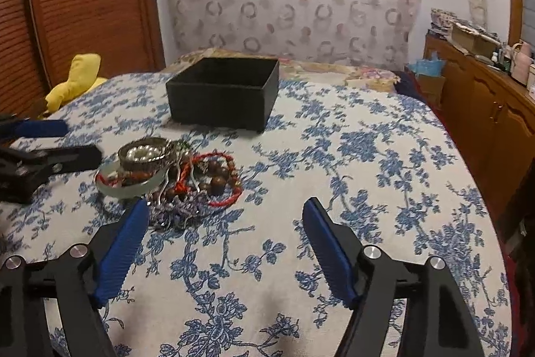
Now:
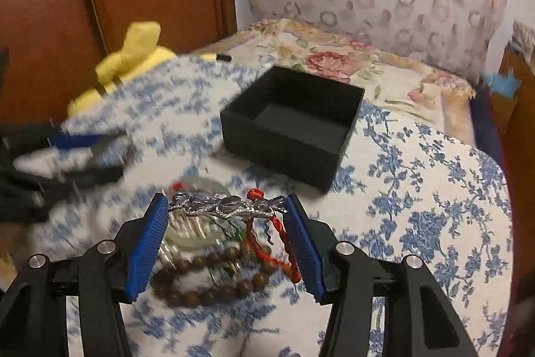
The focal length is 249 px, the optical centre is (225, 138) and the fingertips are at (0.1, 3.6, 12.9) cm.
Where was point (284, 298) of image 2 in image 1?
[249, 202]
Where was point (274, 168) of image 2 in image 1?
[216, 124]
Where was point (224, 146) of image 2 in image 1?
[172, 118]
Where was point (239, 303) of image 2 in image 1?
[210, 214]
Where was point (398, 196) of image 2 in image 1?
[326, 125]
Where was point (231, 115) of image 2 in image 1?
[174, 83]
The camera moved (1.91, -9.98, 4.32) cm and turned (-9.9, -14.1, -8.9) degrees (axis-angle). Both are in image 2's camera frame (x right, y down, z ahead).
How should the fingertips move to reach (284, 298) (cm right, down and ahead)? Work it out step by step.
Match in image 1: (249, 202)
Lens distortion: too large to triangulate
Depth ≈ 16.0 cm
Right of the camera ≈ 4.6 cm
Down from the camera ≈ 12.5 cm
Offset = (right, down, depth) - fingertips = (4.6, 12.5, 16.0) - (0.1, 3.6, 12.9) = (4.5, 8.9, 3.1) cm
Is that point where the fingertips would close? no
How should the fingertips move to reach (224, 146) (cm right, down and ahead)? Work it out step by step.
Match in image 1: (172, 118)
Lens distortion: small
Corrected for the turn = (172, 118) rotated by (9.9, 14.1, 8.9) degrees = (240, 71)
Shift in y = 71 - 146 = -75 px
Pixels from centre = 71 - 138 = -67 px
Depth = (focal length · move down - pixels from centre · move ahead) / shift = (249 · (-9.98) - (-67) · 4.32) / (-75) = (-2485.02 - (-289.44)) / (-75) = -2195.58 / (-75) = 29.3 cm
Right of the camera = (x - centre x) · depth / focal length = (224 - 225) · 29.3 / 249 = -0.1 cm
Down from the camera = (y - centre y) · depth / focal length = (146 - 138) · 29.3 / 249 = 0.9 cm
Offset = (right, down, depth) - fingertips = (-0.1, 0.9, 29.3) - (0.1, 3.6, 12.9) = (-0.2, -2.7, 16.4) cm
Is that point where the fingertips would close? no
